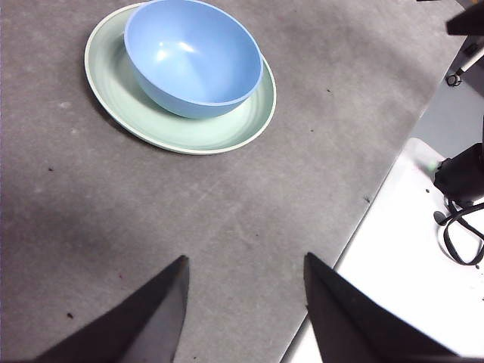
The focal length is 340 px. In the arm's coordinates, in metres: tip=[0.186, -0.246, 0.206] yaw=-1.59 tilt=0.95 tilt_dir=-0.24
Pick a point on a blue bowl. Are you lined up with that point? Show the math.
Blue bowl: at (195, 58)
Where the gripper would land, going straight down: (179, 337)
Error right in the picture ~ -0.017 m (measured parallel to the ground, though from here the point appears right of the landing spot)
Error up in the picture ~ 0.294 m
Picture right, in the arm's axes = (cos(yaw), sin(yaw)) = (cos(-1.59), sin(-1.59)) = (-0.019, -1.000)
Picture up, in the arm's axes = (-sin(yaw), cos(yaw)) = (1.000, -0.019)
Move = error right * picture right + error up * picture up = -0.017 * (-0.019, -1.000) + 0.294 * (1.000, -0.019) = (0.294, 0.011) m
Goal = tip + move = (0.186, -0.246) + (0.294, 0.011) = (0.480, -0.235) m
Distance to move = sqrt(0.294**2 + 0.011**2) = 0.294 m
Lined up (within 0.02 m)? 0.294 >= 0.02, so no
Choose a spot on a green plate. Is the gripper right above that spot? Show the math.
Green plate: at (225, 132)
Where the gripper would land, going straight down: (179, 337)
Error right in the picture ~ 0.026 m
Error up in the picture ~ 0.205 m
Picture right, in the arm's axes = (cos(yaw), sin(yaw)) = (cos(-1.59), sin(-1.59)) = (-0.019, -1.000)
Picture up, in the arm's axes = (-sin(yaw), cos(yaw)) = (1.000, -0.019)
Move = error right * picture right + error up * picture up = 0.026 * (-0.019, -1.000) + 0.205 * (1.000, -0.019) = (0.205, -0.030) m
Goal = tip + move = (0.186, -0.246) + (0.205, -0.030) = (0.391, -0.276) m
Distance to move = sqrt(0.205**2 + (-0.030)**2) = 0.207 m
Lined up (within 0.02 m)? 0.207 >= 0.02, so no
